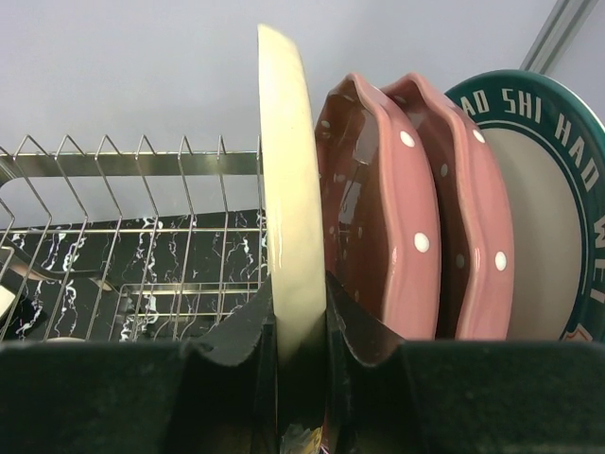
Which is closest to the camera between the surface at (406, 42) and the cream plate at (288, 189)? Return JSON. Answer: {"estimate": "cream plate at (288, 189)"}
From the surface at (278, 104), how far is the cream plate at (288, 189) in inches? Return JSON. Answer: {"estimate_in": 1}
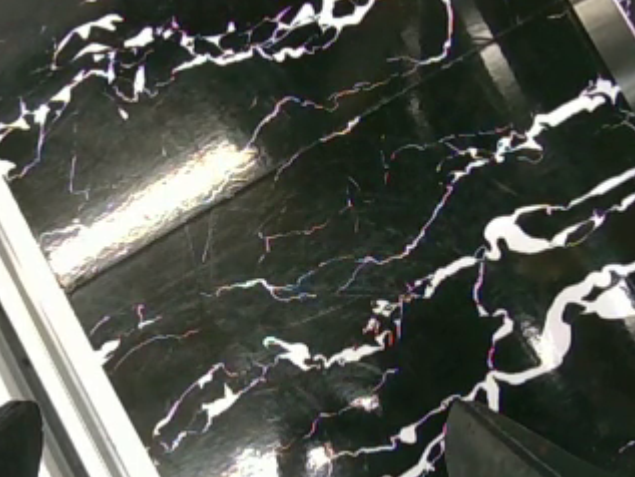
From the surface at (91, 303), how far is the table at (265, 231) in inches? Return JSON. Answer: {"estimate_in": 3}
